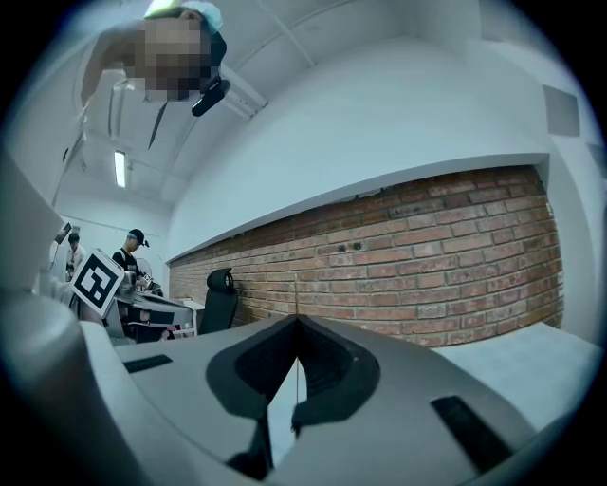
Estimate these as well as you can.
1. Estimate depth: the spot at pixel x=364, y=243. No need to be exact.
Depth: 0.60 metres.
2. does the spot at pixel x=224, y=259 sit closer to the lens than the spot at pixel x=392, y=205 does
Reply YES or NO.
NO
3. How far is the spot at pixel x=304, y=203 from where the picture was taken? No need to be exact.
The depth is 0.67 metres.
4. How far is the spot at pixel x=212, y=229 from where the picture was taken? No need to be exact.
Roughly 1.14 metres.
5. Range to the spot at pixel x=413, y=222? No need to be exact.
Roughly 0.50 metres.
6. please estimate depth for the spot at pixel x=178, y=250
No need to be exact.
1.82 metres.
